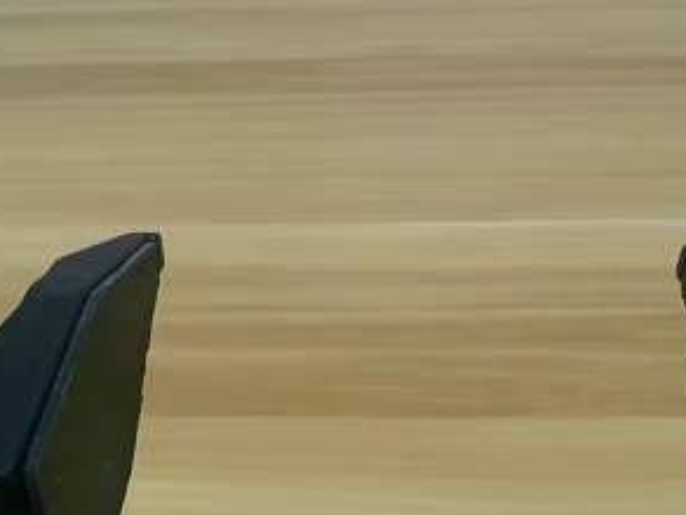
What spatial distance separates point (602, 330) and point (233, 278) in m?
0.110

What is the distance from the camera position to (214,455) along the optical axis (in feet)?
0.734

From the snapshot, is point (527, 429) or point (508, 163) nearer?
point (527, 429)

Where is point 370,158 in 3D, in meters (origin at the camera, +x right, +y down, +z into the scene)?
(0.010, -0.036, 0.340)

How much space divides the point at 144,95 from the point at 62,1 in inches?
5.83

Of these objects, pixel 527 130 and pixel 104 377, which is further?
pixel 527 130

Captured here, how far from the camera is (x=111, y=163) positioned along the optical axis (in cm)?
34.9

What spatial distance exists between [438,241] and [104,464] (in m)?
0.206

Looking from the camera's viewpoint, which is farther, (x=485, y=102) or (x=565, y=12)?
(x=565, y=12)

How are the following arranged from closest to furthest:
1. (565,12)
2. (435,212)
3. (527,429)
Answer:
1. (527,429)
2. (435,212)
3. (565,12)

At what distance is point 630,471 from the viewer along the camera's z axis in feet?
0.693

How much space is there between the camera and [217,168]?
342 millimetres

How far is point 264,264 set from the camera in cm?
28.8

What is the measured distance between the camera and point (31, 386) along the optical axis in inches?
3.33

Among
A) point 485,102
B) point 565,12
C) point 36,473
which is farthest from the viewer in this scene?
point 565,12

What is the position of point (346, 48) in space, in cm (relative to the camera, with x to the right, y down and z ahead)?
(0.2, -9.7, 42.9)

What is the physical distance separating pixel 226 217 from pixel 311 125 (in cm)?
7.1

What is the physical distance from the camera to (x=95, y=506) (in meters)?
0.093

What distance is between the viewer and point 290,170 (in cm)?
33.7

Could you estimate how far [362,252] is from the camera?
290 mm

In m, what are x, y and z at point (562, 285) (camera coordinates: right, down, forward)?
(0.064, 0.008, 0.270)

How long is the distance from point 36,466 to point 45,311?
21mm

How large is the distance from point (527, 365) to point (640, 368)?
0.029 meters
